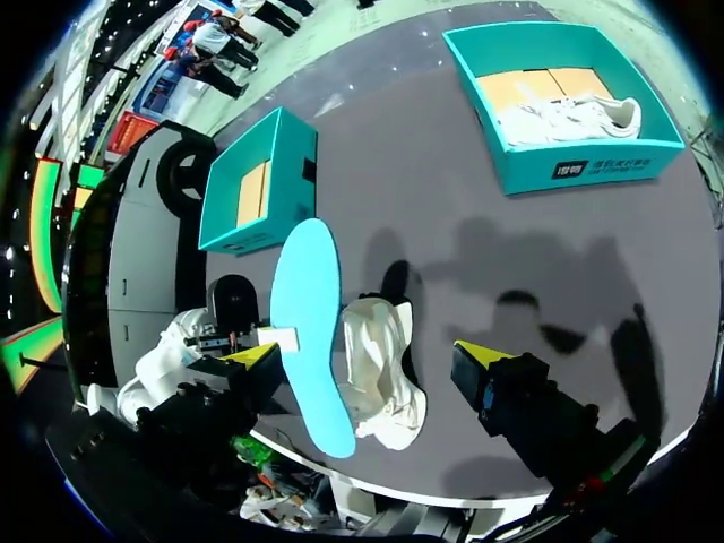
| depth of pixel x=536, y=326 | 293 mm |
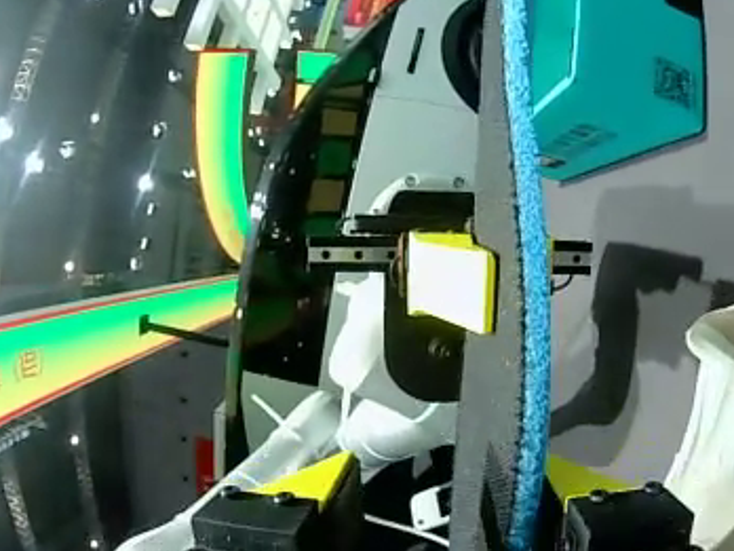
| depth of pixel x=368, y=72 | 2594 mm |
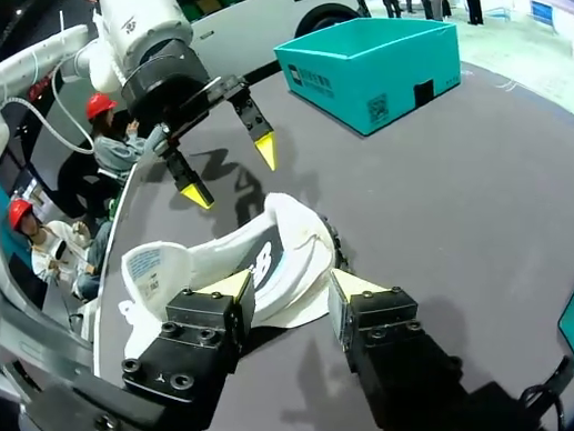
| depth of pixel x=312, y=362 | 197 mm |
